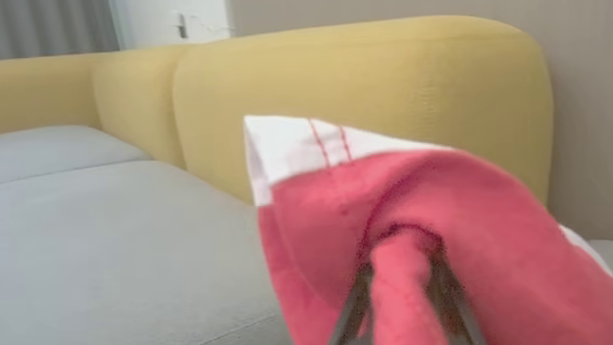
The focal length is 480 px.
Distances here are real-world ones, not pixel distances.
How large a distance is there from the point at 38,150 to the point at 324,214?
6.796 feet

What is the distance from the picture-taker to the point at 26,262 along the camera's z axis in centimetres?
77.8

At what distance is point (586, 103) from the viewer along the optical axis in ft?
2.326

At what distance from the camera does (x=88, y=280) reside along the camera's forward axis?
68.3 centimetres

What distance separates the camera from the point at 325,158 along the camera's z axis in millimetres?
100

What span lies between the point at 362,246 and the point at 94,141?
2.112 m

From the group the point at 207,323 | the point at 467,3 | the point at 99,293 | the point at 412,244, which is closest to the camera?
the point at 412,244

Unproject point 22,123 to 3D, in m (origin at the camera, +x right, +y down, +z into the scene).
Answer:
(-1.338, -0.218, 2.601)

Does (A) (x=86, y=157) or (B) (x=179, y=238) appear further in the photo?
(A) (x=86, y=157)

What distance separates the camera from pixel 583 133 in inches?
28.27

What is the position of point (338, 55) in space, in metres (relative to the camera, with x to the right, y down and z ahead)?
(0.053, -0.182, 0.780)

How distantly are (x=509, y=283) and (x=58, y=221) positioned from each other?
99.9 cm

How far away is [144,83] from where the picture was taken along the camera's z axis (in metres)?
1.733

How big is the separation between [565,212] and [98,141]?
1.777 metres

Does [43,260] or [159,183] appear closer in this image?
[43,260]

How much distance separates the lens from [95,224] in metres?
0.909

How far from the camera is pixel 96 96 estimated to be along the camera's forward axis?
259.4 centimetres

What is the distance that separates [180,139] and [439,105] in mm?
1087

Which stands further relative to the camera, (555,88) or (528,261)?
(555,88)

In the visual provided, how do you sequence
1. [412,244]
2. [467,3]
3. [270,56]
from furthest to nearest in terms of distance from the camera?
[270,56]
[467,3]
[412,244]

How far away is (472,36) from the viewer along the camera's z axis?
0.650 meters

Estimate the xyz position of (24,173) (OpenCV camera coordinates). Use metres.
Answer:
(-0.807, 0.012, 1.560)

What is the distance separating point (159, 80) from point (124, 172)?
15.91 inches
